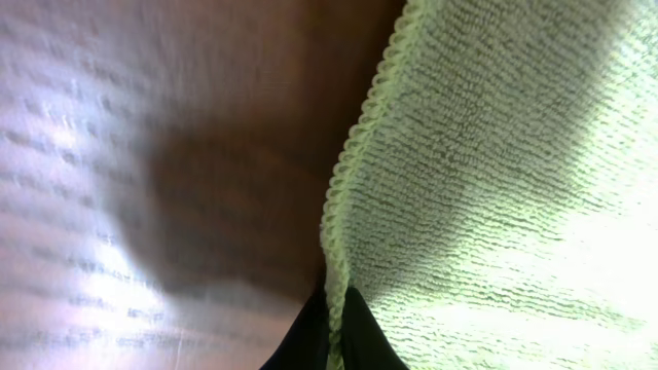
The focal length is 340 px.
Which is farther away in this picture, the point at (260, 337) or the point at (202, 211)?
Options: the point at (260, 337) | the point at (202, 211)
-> the point at (260, 337)
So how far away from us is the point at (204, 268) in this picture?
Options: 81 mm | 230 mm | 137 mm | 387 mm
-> 81 mm
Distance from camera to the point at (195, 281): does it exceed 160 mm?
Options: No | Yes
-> No
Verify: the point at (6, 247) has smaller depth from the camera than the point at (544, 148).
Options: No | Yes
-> Yes
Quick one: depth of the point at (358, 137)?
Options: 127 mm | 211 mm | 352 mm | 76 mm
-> 76 mm
